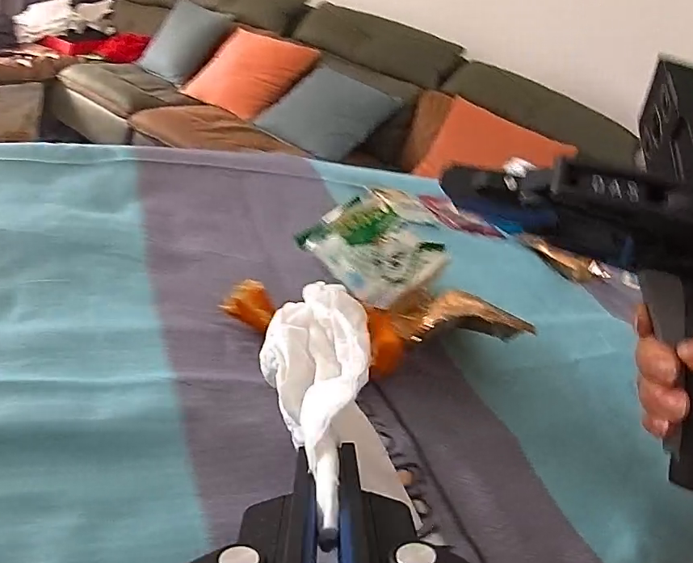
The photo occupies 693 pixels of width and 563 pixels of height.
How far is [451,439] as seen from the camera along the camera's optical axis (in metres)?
0.225

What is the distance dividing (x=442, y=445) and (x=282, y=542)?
0.498ft

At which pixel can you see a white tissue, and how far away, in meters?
(316, 355), 0.135 meters

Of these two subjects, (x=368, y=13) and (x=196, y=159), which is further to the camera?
(x=368, y=13)

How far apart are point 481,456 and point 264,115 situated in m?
1.764

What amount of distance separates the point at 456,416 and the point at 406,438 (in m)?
0.038

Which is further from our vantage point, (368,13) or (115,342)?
(368,13)

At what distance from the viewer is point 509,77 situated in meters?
1.716

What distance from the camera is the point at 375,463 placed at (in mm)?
113

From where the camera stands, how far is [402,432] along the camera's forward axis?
0.713ft

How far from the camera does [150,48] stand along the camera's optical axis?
2.101 meters

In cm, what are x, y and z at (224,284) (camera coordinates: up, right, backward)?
(-0.1, -6.6, -26.2)

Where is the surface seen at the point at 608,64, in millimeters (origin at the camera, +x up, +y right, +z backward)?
(856, 1004, -1587)

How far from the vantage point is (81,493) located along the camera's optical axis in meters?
0.133

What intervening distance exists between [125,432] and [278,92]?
1.884 m

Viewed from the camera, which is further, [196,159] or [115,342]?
[196,159]

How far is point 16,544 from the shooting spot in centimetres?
10.9

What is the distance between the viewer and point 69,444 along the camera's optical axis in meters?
0.145
